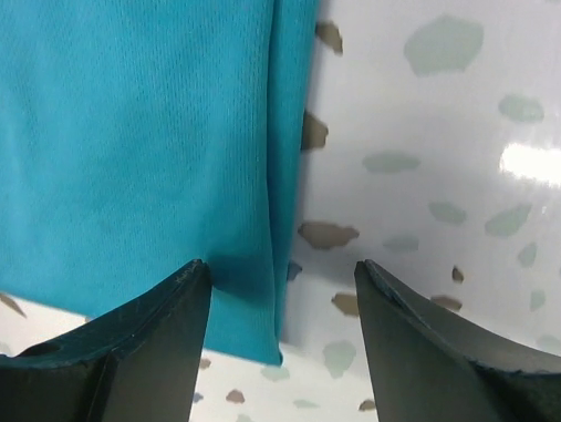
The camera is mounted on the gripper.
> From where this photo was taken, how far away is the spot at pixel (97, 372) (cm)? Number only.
6.3
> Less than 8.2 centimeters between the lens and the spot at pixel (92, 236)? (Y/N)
N.
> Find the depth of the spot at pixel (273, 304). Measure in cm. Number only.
15.9
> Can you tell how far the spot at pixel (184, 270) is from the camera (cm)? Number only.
13.2
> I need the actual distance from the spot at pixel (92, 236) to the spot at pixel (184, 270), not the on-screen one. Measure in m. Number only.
0.056
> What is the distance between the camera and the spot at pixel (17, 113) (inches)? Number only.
6.2
